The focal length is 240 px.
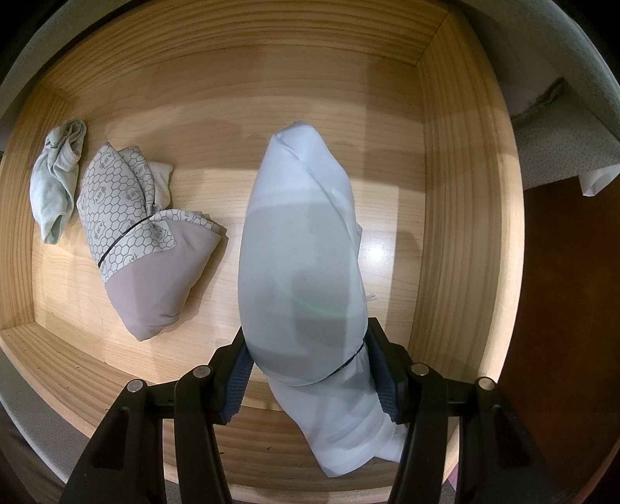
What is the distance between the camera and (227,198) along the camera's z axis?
165mm

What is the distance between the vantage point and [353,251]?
0.091 meters

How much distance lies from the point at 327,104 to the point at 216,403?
7.84 inches

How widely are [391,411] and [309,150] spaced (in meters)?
0.103

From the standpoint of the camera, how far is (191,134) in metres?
0.158

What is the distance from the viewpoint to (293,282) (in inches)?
3.40

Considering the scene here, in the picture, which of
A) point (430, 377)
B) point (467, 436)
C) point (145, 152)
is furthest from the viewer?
point (145, 152)

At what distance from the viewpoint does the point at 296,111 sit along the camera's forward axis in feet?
0.524

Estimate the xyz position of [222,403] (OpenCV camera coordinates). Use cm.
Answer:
(-2.9, 4.5, 6.4)

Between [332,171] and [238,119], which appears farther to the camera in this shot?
[238,119]

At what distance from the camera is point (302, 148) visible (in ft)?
0.290

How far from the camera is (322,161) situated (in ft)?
0.299

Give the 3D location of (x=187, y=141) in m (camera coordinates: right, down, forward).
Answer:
(-0.100, -0.098, 0.159)

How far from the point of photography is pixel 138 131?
154 mm

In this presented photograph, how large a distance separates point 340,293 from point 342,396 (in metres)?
0.047

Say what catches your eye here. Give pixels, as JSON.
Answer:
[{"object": "small mint-green roll", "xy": [58, 175]}, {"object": "wooden drawer", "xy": [457, 194]}, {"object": "grey honeycomb-print roll", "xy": [136, 240]}]

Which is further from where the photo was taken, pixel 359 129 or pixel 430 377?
pixel 359 129
